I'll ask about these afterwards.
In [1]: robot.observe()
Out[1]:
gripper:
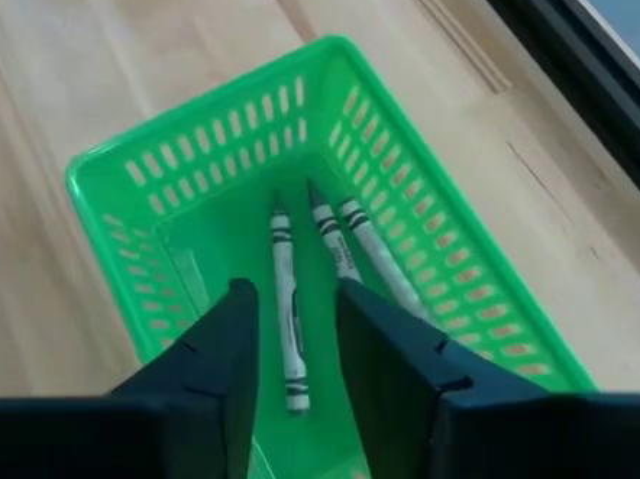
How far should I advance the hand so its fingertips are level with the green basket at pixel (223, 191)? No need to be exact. 105mm.
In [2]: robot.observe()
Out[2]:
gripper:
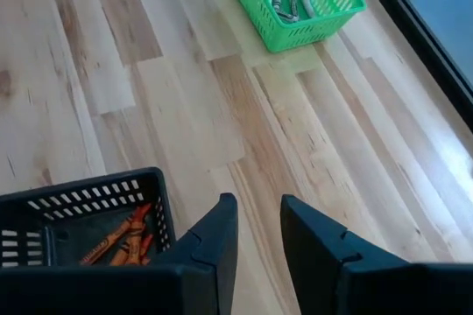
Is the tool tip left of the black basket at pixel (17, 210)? No.
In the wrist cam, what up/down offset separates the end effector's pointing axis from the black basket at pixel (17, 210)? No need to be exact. 46mm down.
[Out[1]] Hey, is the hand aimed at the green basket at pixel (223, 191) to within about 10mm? No.
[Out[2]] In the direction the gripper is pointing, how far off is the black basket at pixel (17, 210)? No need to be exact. 72mm.
